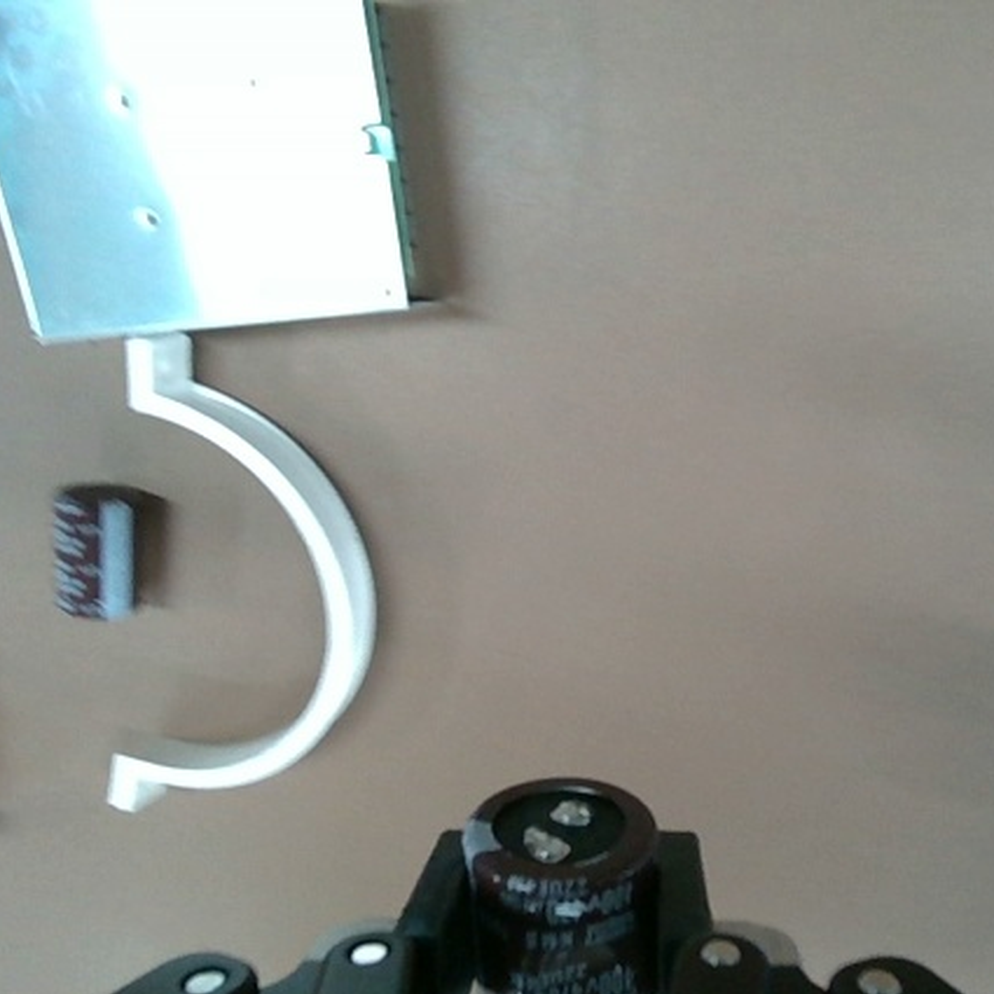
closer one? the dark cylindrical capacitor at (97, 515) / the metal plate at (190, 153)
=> The metal plate
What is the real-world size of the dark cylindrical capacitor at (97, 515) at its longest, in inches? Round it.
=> 2 inches
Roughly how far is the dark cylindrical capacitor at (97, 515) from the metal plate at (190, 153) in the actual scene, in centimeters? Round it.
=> 14 centimeters
